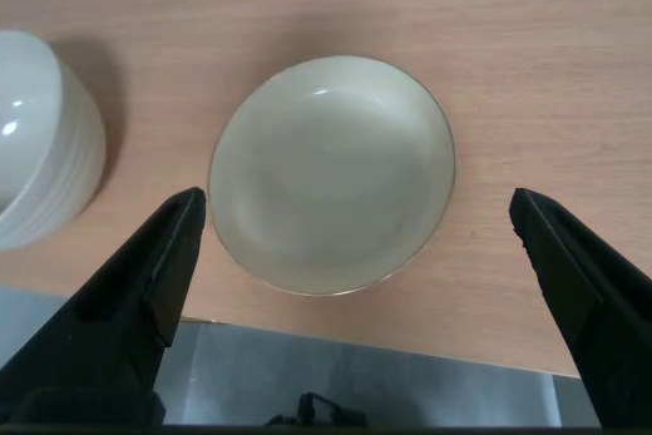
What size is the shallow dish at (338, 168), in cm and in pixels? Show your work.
Physical size ≈ 14.2 cm
Edge pixels: (241, 266), (422, 85)
Size in pixels = √((422 - 241)² + (266 - 85)²) = 256 px
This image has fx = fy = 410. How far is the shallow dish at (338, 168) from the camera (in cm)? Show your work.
Distance from the camera = focal length · physical size / size in pixels = 410 · 14.2 / 256 = 22.7 cm
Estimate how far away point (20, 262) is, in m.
0.279
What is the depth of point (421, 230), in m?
0.220
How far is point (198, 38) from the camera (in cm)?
31.3
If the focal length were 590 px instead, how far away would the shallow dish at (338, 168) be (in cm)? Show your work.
Distance from the camera = focal length · physical size / size in pixels = 590 · 14.2 / 256 = 32.7 cm
